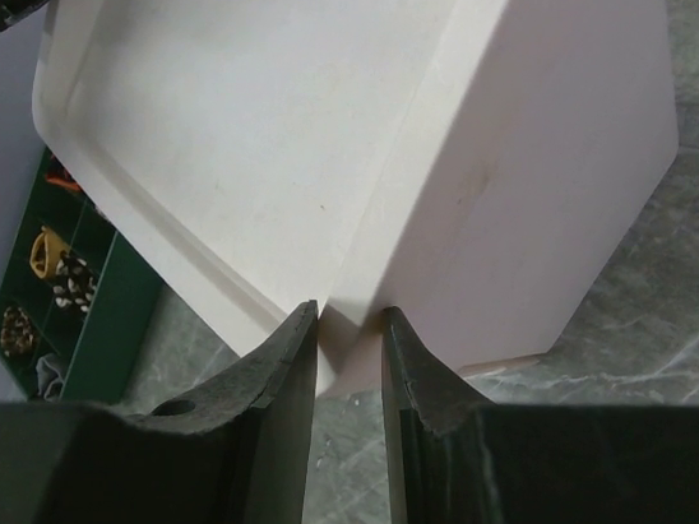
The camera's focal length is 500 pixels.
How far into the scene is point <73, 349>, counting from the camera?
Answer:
62.1 cm.
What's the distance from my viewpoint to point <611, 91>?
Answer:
18.9 cm.
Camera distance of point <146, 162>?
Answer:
24.4 cm.
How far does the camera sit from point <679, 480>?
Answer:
2.9 cm.
